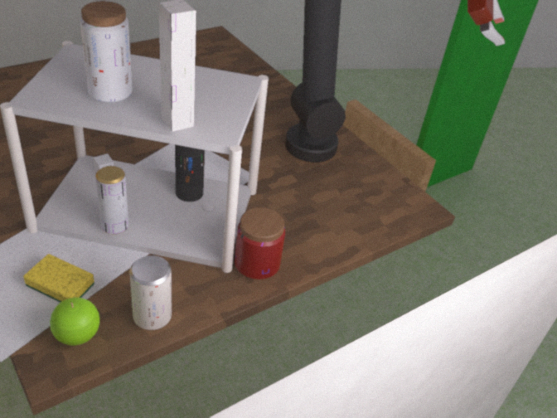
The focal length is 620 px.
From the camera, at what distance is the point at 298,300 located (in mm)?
2324

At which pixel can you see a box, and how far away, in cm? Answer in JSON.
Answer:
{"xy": [177, 63], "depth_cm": 93.3}

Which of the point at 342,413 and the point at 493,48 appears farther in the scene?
the point at 493,48

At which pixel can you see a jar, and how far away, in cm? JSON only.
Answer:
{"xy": [259, 243], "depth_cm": 110.3}

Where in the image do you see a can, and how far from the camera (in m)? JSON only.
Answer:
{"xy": [151, 292], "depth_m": 0.985}

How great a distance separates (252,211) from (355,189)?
353 mm

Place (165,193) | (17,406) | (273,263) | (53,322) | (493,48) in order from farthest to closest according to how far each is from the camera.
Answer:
(493,48) > (17,406) > (165,193) > (273,263) > (53,322)

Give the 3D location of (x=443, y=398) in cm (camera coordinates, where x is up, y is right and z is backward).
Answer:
(-34.5, 30.1, -112.6)

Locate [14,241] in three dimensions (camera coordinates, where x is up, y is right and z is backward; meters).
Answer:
(-0.063, -0.507, -1.172)

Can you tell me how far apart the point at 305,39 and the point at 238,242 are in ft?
1.55

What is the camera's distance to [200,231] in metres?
1.23

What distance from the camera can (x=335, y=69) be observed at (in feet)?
4.43

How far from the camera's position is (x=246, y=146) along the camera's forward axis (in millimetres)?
1489

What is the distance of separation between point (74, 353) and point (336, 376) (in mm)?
468

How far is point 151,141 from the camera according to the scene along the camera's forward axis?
4.801 feet

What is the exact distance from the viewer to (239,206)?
129.8 centimetres

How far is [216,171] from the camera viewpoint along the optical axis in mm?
1402

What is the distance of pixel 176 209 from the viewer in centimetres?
126.9

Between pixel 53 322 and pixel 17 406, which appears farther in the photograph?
pixel 17 406

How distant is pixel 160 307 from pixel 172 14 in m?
0.47
